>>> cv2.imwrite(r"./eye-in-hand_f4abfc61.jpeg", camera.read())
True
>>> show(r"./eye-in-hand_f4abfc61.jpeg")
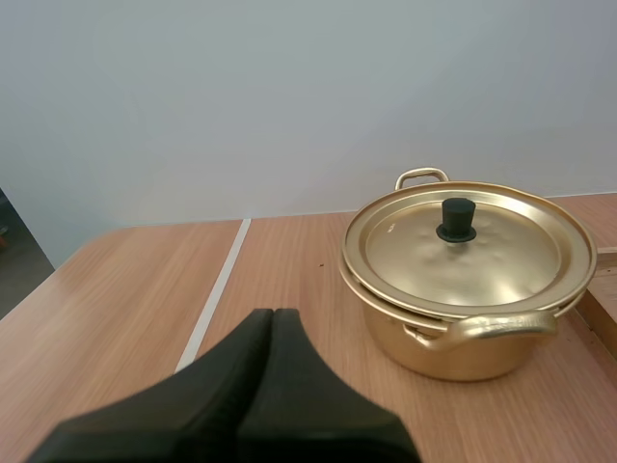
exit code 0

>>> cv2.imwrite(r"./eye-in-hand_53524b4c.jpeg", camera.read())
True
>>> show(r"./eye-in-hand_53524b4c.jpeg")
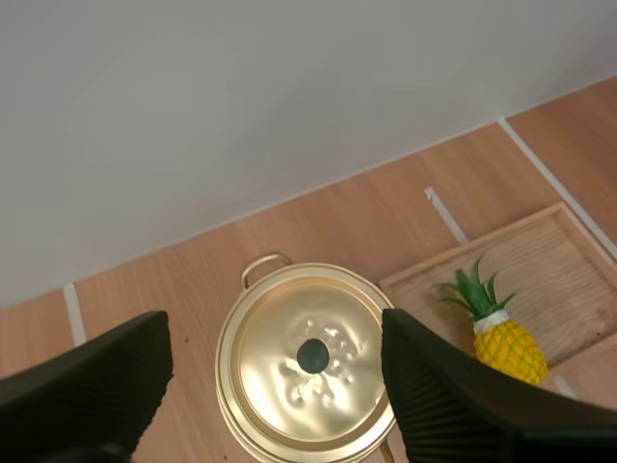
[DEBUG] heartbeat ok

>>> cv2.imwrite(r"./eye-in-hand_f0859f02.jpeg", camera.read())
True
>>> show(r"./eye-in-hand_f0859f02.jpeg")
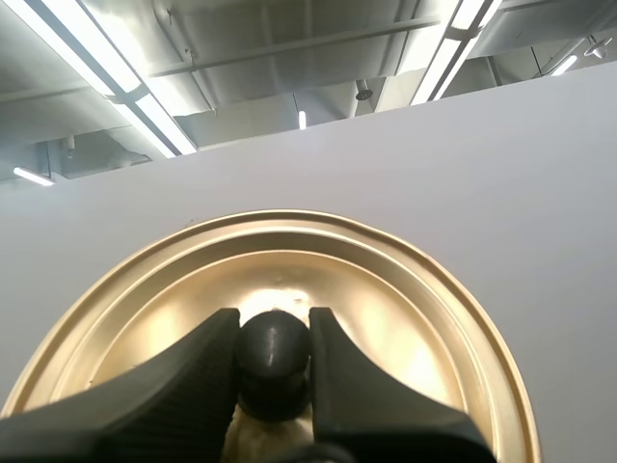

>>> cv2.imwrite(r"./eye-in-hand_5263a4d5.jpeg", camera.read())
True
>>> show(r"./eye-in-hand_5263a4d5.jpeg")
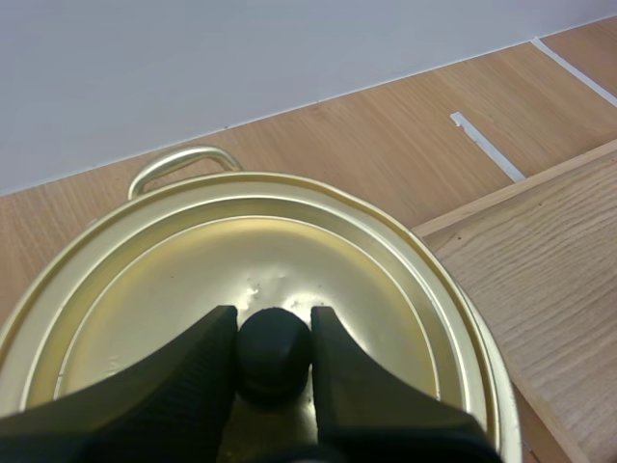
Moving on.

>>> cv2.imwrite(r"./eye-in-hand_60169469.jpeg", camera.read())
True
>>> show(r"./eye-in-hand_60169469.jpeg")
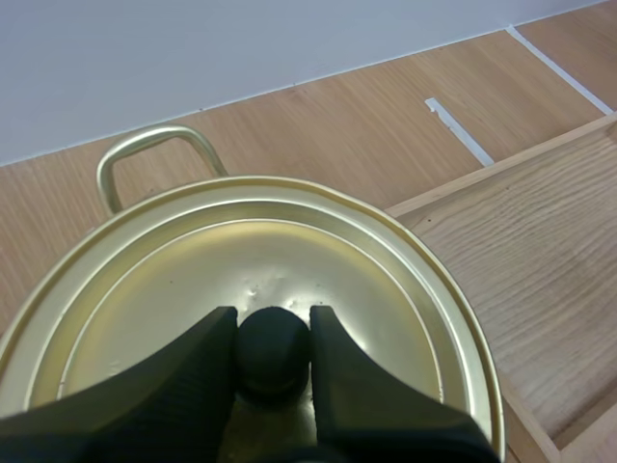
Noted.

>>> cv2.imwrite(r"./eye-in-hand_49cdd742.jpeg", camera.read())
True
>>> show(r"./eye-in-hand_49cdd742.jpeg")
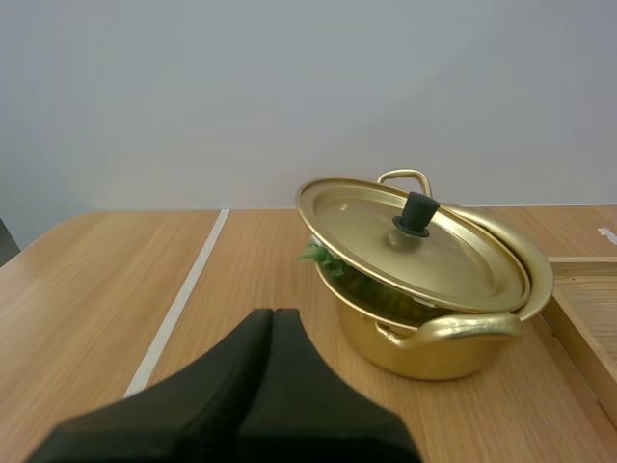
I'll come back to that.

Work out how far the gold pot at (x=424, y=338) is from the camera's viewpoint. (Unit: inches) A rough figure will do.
8 inches.
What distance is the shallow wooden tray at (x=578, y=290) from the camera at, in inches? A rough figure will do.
13 inches.
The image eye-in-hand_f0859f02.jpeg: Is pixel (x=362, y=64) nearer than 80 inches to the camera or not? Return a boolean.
False
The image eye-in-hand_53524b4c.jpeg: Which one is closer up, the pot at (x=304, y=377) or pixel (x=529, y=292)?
The pot at (x=304, y=377).
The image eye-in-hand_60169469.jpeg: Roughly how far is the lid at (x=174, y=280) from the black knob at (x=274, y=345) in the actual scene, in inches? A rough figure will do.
2 inches.
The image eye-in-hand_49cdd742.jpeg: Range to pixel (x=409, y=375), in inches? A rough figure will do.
10 inches.
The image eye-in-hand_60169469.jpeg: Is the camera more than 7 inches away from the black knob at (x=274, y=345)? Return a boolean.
False
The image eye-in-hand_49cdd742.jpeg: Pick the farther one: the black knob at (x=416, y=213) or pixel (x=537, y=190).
Pixel (x=537, y=190).
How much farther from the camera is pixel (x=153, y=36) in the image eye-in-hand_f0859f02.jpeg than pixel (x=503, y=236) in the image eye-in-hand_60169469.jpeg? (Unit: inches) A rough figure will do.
69 inches.
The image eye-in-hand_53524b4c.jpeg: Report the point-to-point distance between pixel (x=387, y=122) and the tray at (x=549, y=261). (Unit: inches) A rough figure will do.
10 inches.
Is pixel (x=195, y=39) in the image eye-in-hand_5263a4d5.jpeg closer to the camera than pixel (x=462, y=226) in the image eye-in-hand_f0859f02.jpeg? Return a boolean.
True
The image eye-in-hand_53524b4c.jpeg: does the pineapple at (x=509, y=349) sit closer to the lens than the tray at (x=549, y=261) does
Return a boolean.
True
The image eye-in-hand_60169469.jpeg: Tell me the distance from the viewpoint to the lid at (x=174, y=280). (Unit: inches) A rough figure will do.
5 inches.
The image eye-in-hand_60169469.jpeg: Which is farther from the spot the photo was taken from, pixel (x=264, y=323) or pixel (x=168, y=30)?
Pixel (x=168, y=30).
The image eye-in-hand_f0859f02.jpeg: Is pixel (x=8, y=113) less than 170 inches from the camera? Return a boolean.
True
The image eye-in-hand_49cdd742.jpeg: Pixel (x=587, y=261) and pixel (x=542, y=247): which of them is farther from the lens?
Pixel (x=542, y=247).
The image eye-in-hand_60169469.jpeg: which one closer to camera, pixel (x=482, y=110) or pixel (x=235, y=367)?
Pixel (x=235, y=367).
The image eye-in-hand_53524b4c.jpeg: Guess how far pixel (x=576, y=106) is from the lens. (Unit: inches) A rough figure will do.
22 inches.
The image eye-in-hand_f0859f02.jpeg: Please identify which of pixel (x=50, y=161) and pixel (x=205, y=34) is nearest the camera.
Pixel (x=205, y=34).
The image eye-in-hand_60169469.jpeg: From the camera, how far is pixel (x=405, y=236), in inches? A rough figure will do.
6 inches.
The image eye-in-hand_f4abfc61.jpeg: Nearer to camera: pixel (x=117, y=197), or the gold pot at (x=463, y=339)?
The gold pot at (x=463, y=339).
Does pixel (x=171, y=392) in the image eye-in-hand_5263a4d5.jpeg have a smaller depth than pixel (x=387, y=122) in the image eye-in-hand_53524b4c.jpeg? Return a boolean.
True
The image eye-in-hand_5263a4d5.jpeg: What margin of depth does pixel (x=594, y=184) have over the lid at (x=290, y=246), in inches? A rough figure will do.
5 inches.
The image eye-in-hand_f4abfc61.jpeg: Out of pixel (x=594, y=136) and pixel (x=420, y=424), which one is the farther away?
Pixel (x=594, y=136).
